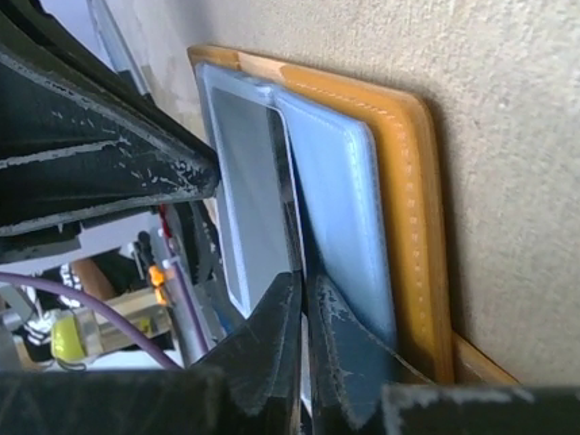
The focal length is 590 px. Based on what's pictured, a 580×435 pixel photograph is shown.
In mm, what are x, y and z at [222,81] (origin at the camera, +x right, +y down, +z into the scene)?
(-20, -41, 176)

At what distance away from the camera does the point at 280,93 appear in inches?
5.23

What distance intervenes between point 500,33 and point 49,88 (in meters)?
0.143

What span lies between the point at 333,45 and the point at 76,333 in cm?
84.0

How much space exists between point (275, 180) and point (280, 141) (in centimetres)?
1.5

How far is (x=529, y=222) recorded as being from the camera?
0.243ft

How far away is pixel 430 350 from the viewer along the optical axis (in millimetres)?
98

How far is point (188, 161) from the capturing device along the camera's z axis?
19.6cm

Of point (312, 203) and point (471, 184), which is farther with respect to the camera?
point (312, 203)

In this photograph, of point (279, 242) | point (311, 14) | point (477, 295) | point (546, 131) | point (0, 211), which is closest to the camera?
point (546, 131)

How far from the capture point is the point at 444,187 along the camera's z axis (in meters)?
0.091

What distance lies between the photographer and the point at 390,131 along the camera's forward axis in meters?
0.090

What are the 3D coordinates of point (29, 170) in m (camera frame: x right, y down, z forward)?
(-0.084, -0.015, 0.193)

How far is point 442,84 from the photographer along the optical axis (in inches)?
3.24

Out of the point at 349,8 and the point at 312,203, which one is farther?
the point at 312,203

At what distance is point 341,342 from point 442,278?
0.76 inches

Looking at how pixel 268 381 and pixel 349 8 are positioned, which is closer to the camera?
pixel 268 381

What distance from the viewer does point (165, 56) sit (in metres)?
0.311

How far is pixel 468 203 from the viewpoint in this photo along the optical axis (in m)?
0.086

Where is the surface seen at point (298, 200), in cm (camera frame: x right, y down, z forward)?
(0.2, -0.4, 13.8)

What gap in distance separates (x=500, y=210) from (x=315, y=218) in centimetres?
5.4

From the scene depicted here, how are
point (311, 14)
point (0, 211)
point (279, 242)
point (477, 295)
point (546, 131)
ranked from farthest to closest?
point (0, 211) > point (279, 242) > point (311, 14) > point (477, 295) > point (546, 131)
